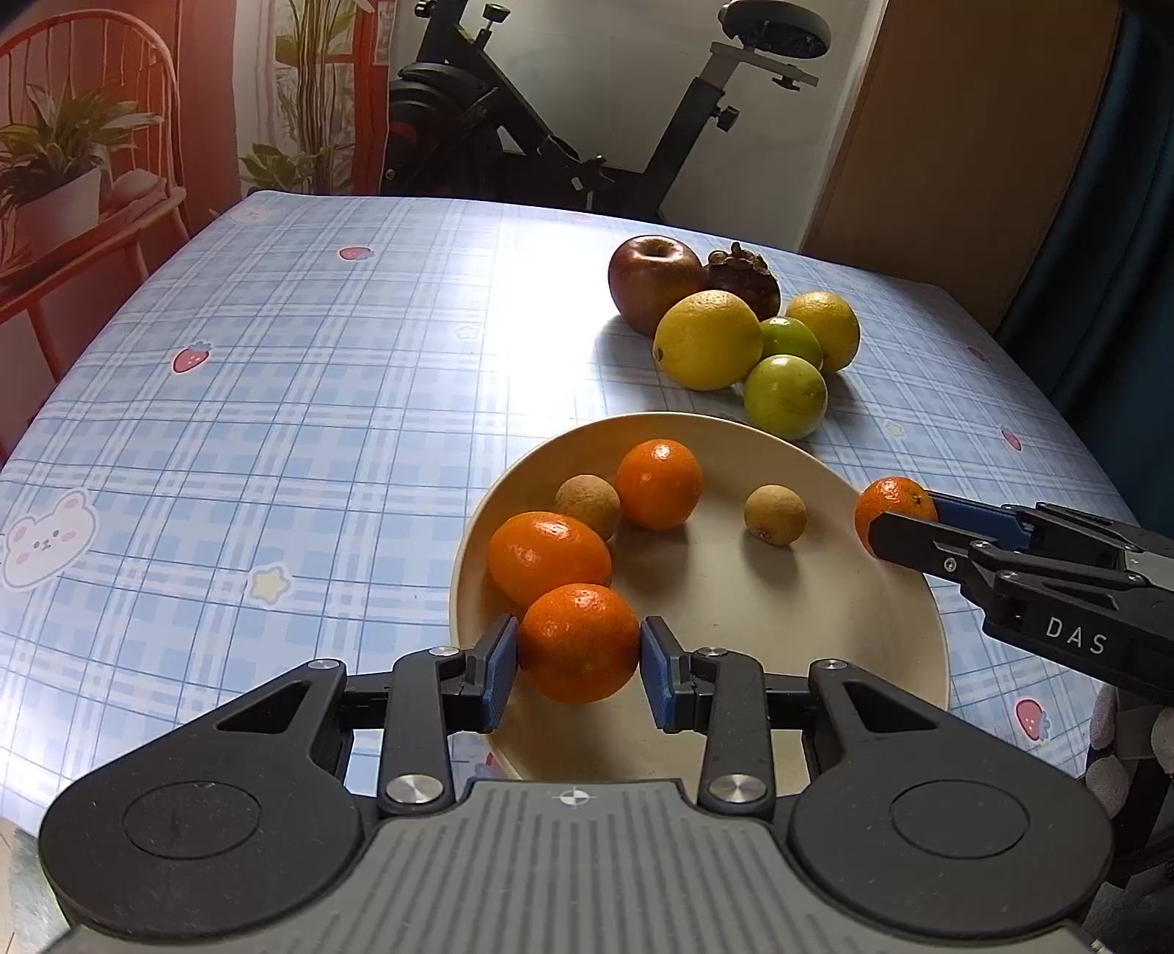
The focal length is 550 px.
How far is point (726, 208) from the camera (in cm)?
117.9
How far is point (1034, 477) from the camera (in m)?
0.33
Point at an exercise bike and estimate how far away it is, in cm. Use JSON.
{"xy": [450, 104], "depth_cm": 91.9}
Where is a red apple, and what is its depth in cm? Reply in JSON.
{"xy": [654, 273], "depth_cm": 30.2}
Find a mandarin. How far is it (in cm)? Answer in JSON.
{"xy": [580, 634], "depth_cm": 13.9}
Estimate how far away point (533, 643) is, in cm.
14.1
